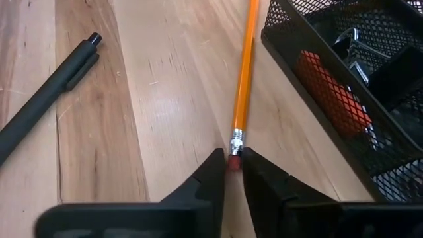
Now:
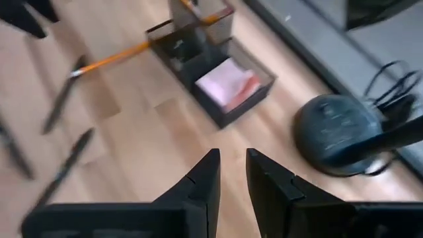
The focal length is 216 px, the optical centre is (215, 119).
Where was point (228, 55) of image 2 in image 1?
out of view
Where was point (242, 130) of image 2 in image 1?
out of view
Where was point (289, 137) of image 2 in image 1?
out of view
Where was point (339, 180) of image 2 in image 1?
out of view
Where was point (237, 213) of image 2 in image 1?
out of view
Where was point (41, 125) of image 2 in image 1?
out of view
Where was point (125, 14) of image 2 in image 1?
out of view
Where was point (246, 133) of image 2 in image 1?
out of view
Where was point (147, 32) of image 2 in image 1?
out of view
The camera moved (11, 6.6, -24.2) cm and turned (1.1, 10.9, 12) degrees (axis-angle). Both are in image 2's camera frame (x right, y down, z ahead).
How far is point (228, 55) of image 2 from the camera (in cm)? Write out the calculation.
In image 1: out of view, so can't triangulate
Depth by eye ≈ 36.8 cm
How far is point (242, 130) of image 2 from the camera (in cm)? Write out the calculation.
In image 1: out of view, so can't triangulate
Depth by eye ≈ 33.3 cm
